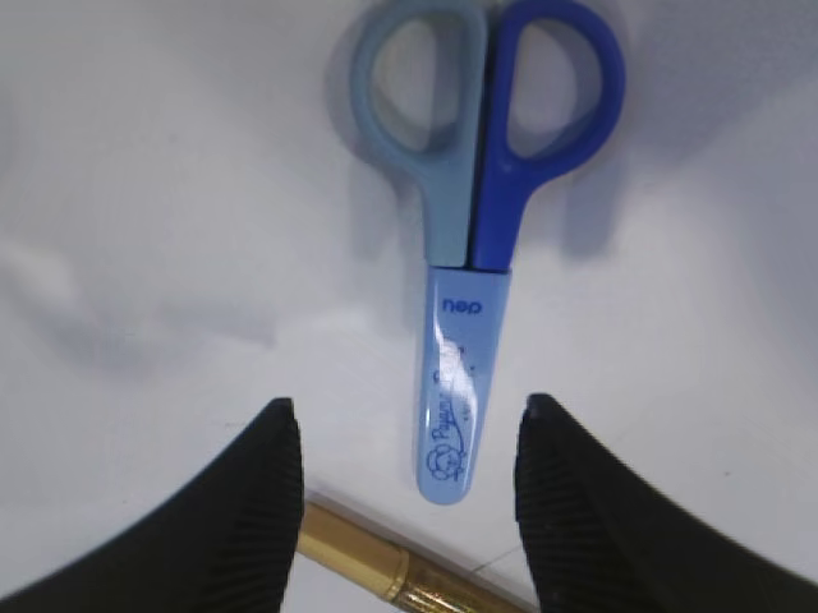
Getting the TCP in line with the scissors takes 1.5 centimetres to the right and 3.8 centimetres up.
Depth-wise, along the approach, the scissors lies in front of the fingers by 2.7 centimetres.
